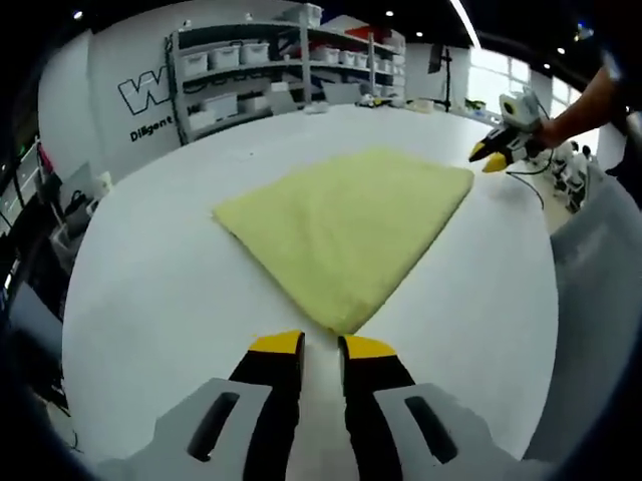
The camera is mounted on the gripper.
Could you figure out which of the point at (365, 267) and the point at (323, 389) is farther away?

The point at (365, 267)

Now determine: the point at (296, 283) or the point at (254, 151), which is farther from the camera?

The point at (254, 151)

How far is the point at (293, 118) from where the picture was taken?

848 millimeters

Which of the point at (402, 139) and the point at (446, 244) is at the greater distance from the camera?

The point at (402, 139)

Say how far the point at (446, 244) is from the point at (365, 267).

93 millimeters

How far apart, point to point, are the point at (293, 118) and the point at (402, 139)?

572 millimeters

